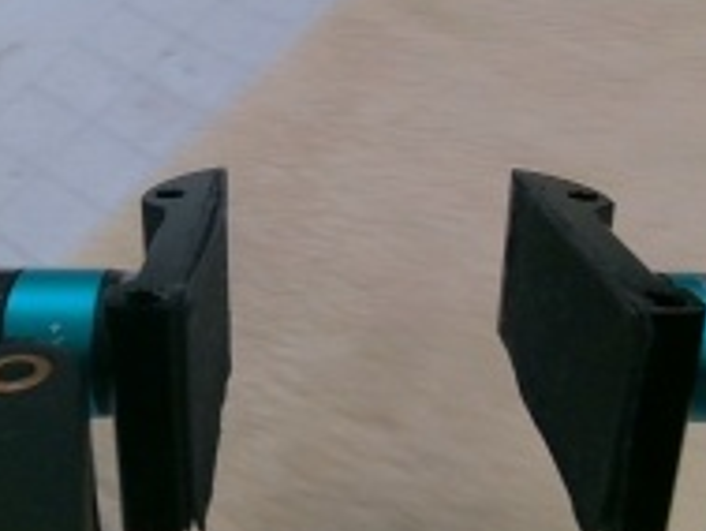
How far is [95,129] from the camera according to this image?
0.684 ft

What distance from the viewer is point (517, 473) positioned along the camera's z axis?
169 millimetres

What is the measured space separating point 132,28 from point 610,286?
0.187 m

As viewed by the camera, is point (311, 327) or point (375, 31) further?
point (375, 31)

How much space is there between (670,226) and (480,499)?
0.276 feet

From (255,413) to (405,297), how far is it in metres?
0.043

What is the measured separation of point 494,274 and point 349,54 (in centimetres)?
7.9

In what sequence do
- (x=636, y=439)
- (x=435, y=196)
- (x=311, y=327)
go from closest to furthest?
(x=636, y=439) < (x=311, y=327) < (x=435, y=196)

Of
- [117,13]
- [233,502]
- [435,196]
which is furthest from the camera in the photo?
[117,13]

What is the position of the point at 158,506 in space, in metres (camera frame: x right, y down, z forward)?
(-0.019, 0.024, 0.081)

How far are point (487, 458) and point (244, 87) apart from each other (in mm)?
115

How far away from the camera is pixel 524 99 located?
0.222 metres

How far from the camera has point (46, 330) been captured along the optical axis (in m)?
0.078

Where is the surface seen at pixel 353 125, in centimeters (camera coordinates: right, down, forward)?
(0.0, -3.7, 21.3)

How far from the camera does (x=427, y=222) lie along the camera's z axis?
199 millimetres

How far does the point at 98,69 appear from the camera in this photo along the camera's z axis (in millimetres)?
220

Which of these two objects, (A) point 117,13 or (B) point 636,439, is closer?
(B) point 636,439

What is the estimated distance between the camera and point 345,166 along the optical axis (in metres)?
0.207

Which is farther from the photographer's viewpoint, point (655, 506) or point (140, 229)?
point (140, 229)

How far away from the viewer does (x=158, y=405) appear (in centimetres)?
7.7

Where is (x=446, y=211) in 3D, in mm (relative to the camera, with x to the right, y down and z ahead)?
(22, -14, 201)

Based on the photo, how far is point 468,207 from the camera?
202mm

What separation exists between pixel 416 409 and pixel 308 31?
0.116 m
